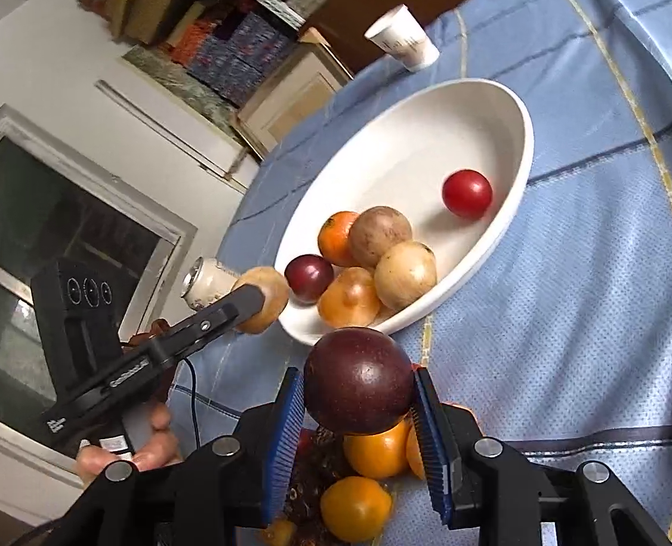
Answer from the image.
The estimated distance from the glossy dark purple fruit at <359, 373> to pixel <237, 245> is 55.7cm.
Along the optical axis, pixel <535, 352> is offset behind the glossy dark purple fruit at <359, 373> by 5.3cm.
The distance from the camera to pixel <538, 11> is 30.1cm.
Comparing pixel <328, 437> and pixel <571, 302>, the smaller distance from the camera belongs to pixel <571, 302>.
